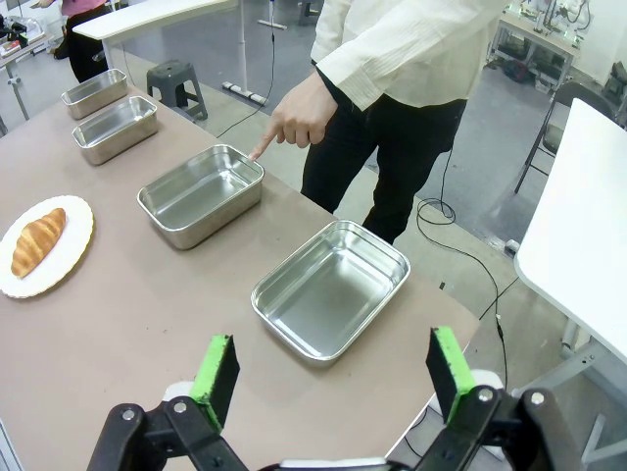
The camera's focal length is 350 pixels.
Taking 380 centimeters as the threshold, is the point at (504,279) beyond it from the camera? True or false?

false

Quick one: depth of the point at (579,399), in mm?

1177 millimeters

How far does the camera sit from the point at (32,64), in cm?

305.1 centimeters

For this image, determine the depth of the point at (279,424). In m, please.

0.360 meters

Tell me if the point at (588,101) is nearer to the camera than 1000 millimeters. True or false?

false

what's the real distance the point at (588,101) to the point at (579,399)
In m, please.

1.658 meters

